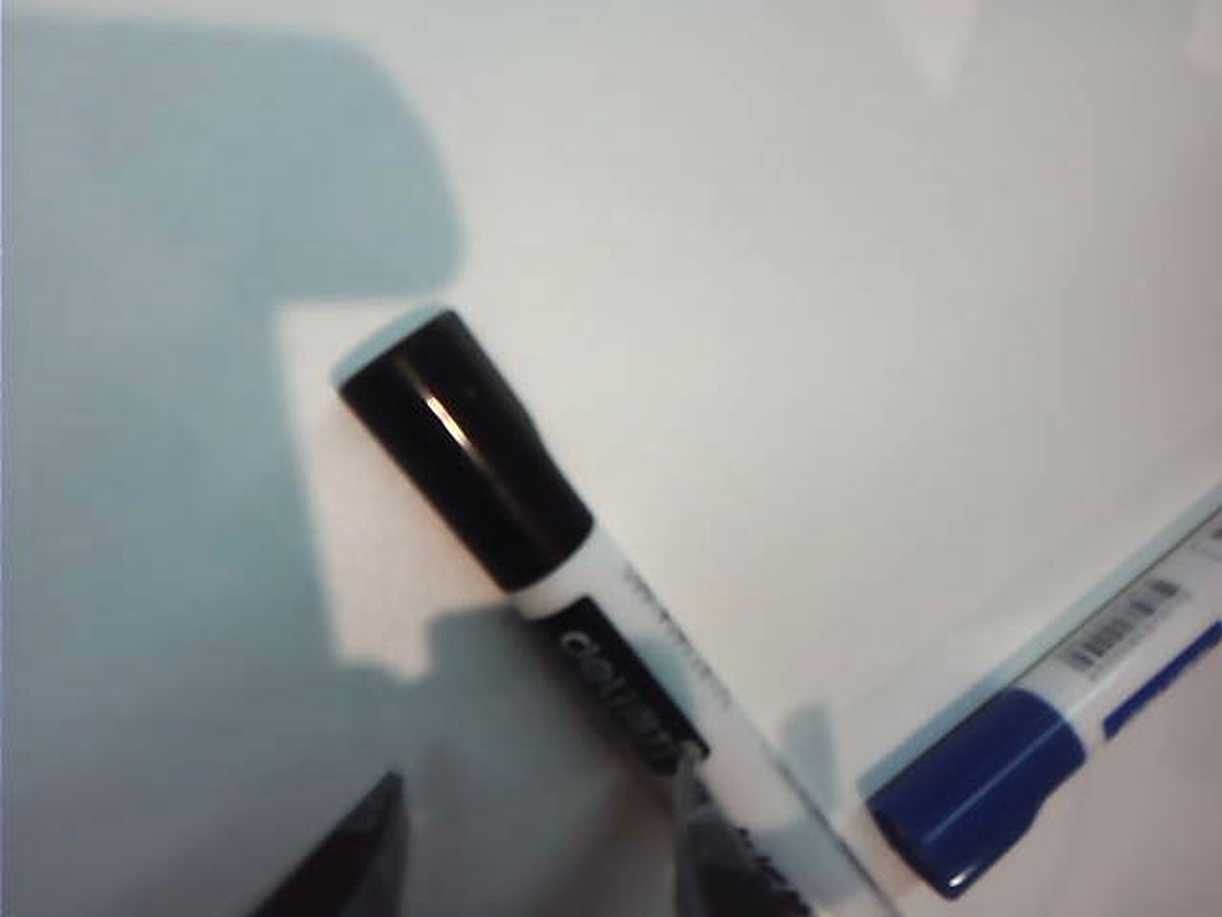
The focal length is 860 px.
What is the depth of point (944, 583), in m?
0.137
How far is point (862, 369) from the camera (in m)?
0.128
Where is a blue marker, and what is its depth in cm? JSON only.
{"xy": [965, 801], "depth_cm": 12.8}
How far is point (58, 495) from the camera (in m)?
0.095
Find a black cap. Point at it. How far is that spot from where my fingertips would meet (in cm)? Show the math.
Where the fingertips would meet: pixel (542, 808), depth ≈ 9.5 cm
Black cap: pixel (434, 400), depth ≈ 9.6 cm
Ahead = object depth − fingertip depth = 9.6 − 9.5 = 0.1 cm
Right of the fingertips ≈ -1.2 cm
Down from the fingertips ≈ -4.5 cm
Straight-line distance = √(ahead² + right² + down²) = √(0.1² + (-1.2)² + (-4.5)²) = 4.7 cm
